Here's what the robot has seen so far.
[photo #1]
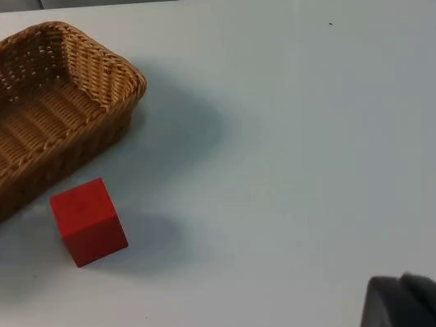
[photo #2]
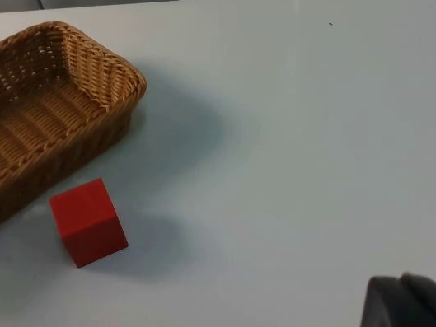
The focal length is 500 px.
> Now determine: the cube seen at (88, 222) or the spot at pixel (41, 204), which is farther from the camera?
The spot at pixel (41, 204).
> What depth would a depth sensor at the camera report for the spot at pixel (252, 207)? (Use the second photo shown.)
About 481 millimeters.
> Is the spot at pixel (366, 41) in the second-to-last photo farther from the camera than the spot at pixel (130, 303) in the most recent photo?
Yes.
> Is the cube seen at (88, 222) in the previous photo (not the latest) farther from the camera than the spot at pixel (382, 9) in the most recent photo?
No.
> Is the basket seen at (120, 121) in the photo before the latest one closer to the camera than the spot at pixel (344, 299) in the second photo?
No.
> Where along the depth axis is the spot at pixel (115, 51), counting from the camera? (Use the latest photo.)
About 671 millimeters.
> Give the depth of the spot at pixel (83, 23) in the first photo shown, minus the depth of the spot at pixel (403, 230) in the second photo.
272 millimeters.
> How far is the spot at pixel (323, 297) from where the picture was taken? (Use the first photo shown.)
About 413 millimeters.
